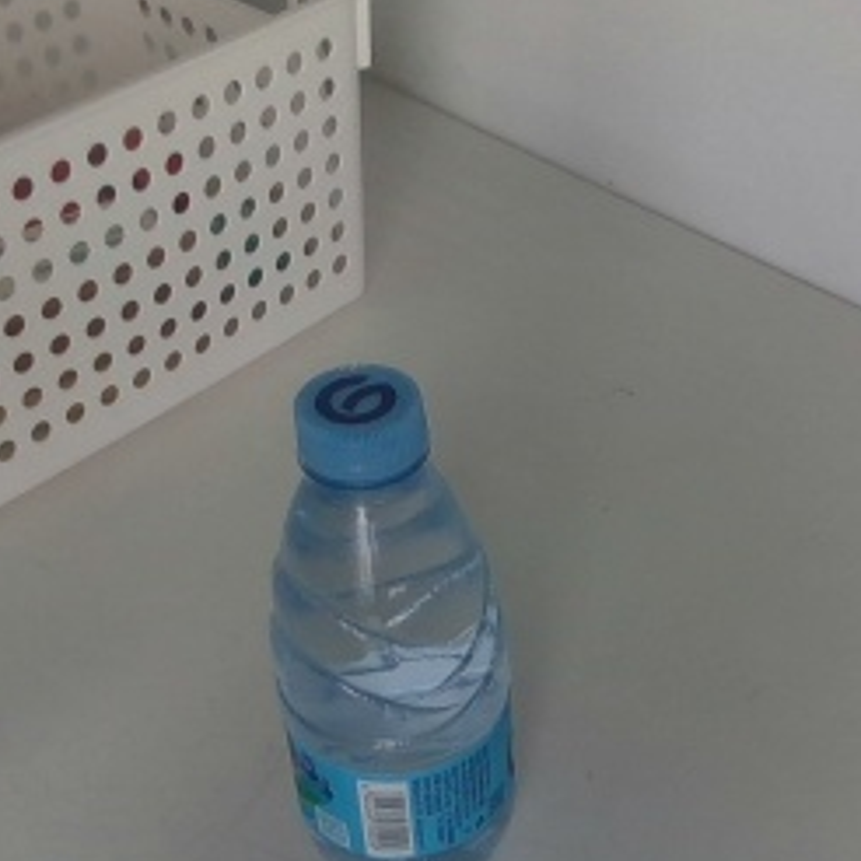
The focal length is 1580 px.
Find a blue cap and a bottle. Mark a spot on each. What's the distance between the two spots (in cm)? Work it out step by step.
Blue cap: pixel (362, 414), depth ≈ 38.4 cm
Bottle: pixel (383, 593), depth ≈ 40.0 cm
Offset in the image plane ≈ 4.4 cm
Depth offset = 40.0 − 38.4 = 1.6 cm
Distance = √(offset in the image plane² + depth offset²) = √(4.4² + 1.6²) = 4.7 cm
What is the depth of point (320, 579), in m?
0.402
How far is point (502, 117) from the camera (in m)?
0.813
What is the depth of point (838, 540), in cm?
58.2
